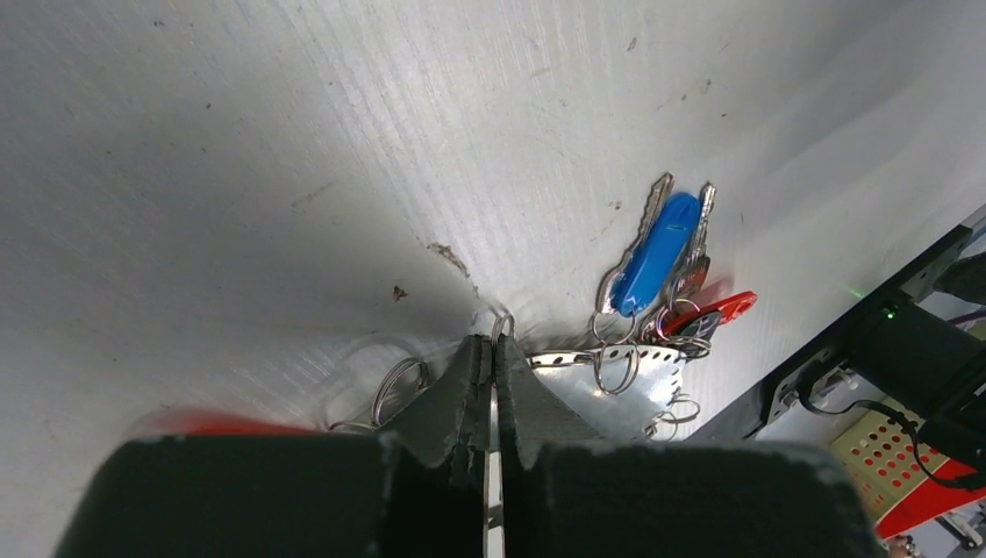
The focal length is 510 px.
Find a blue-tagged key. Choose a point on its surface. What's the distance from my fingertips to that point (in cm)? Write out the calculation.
Where the fingertips would meet: pixel (495, 346), depth ~ 14.9 cm
Blue-tagged key: pixel (645, 273), depth ~ 17.8 cm
Ahead = object depth - fingertip depth = 17.8 - 14.9 = 2.9 cm
Right of the fingertips ~ 5.3 cm
Down from the fingertips ~ -2.2 cm
Total distance = sqrt(ahead**2 + right**2 + down**2) = sqrt(2.9**2 + 5.3**2 + (-2.2)**2) = 6.4 cm
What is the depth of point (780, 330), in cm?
29.4
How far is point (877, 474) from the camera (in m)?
0.565
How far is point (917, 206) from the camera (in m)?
0.295
